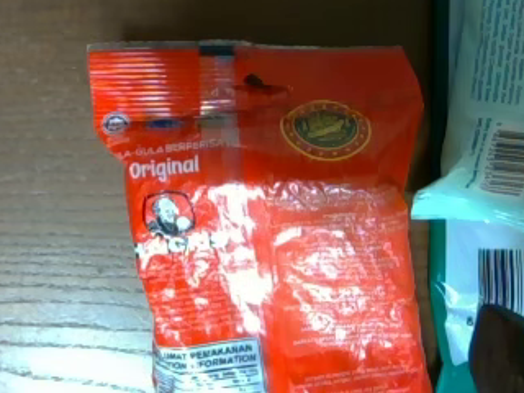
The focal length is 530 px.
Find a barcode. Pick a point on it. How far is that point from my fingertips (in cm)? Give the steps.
Where the fingertips would meet: pixel (188, 363), depth ≈ 9.5 cm
Barcode: pixel (510, 156), depth ≈ 17.8 cm
Ahead = object depth - fingertip depth = 17.8 - 9.5 = 8.3 cm
Right of the fingertips ≈ 10.8 cm
Down from the fingertips ≈ -3.9 cm
Distance = √(ahead² + right² + down²) = √(8.3² + 10.8² + (-3.9)²) = 14.2 cm
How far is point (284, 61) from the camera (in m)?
0.19
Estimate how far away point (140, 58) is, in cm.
17.8
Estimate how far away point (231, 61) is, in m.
0.18
